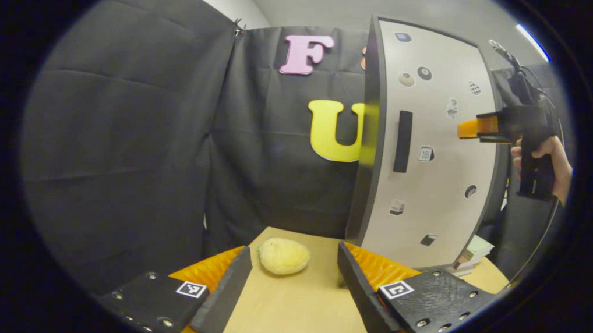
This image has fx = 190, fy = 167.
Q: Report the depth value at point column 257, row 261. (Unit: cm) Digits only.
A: 62.7
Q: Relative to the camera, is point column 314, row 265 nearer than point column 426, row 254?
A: no
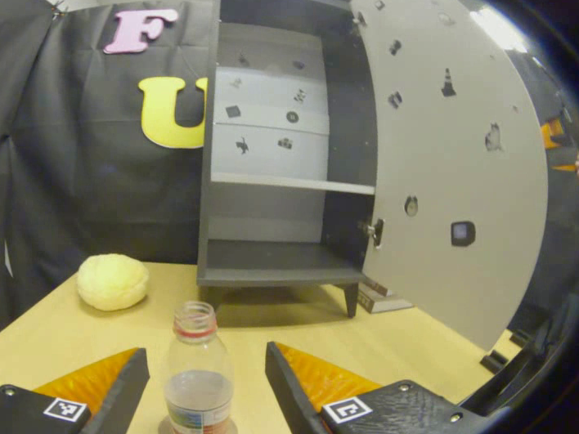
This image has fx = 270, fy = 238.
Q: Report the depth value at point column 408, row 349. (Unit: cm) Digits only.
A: 46.7
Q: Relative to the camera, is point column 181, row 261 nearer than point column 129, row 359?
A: no
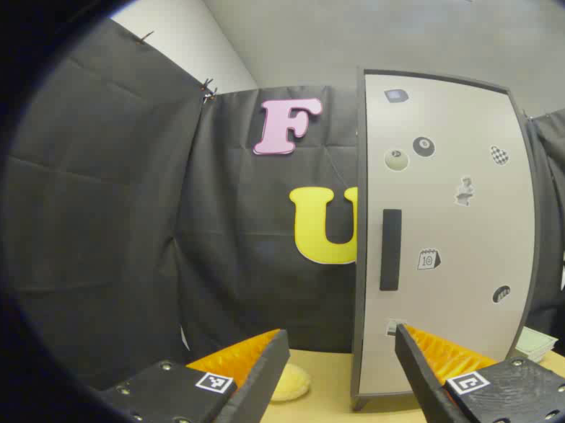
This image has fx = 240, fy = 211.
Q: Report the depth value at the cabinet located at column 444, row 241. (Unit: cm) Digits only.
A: 32.8
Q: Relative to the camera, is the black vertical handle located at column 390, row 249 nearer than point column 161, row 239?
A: yes
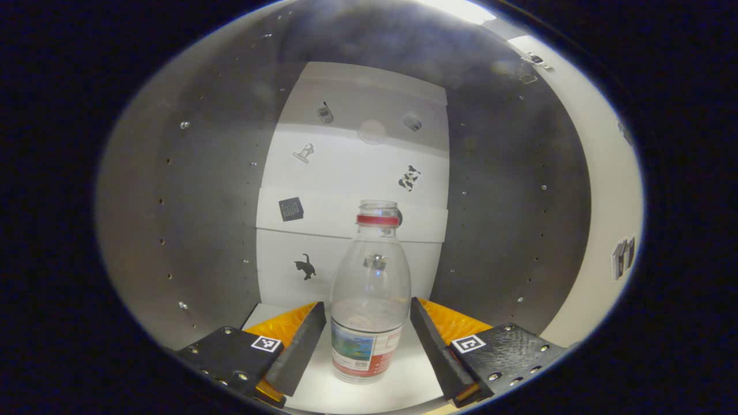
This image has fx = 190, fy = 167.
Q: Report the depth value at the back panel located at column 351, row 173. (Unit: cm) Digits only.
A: 30.8
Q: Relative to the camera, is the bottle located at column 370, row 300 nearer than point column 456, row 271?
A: yes
